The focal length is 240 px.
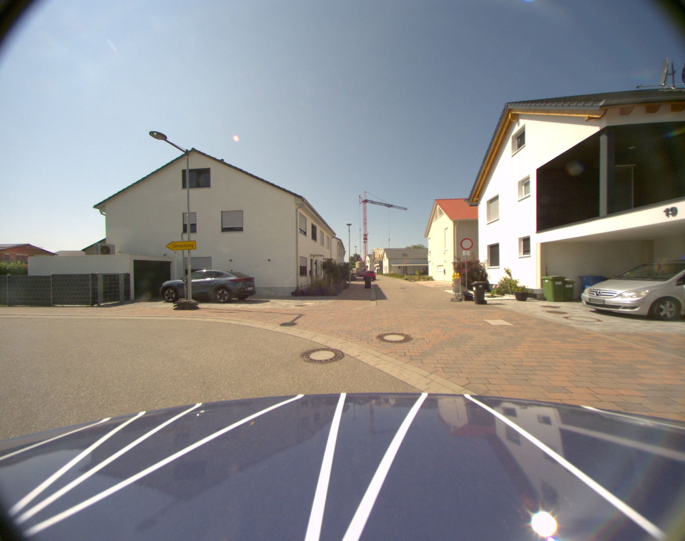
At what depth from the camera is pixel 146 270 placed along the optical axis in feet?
44.5

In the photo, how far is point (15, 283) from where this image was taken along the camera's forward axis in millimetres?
11272

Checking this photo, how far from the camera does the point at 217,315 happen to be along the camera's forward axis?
891 centimetres

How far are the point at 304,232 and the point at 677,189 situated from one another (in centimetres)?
1756

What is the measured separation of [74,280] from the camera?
10.8 meters

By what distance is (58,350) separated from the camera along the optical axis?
5407 millimetres

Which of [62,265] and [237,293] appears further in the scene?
[62,265]

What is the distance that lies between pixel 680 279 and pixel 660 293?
0.56 m

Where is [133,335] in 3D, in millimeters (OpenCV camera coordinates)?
(-5718, 1679, 6530)

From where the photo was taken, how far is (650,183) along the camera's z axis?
1008 centimetres

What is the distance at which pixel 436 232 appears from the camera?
27399mm

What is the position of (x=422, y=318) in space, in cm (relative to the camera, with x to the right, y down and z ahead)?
(258, 148, 789)

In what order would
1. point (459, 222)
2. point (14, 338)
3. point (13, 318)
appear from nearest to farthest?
point (14, 338) → point (13, 318) → point (459, 222)

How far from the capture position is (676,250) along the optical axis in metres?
9.25

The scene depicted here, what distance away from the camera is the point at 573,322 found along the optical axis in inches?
272

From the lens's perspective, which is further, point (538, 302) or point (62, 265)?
point (62, 265)

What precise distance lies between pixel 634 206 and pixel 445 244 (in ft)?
46.3

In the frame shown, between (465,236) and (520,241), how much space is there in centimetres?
998

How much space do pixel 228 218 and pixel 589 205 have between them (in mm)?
18446

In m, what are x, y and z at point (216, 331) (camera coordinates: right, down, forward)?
(-3.61, 1.64, 6.82)

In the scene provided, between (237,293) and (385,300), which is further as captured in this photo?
(385,300)

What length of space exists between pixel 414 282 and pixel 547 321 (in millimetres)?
20702

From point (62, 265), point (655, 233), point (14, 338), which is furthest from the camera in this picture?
point (62, 265)
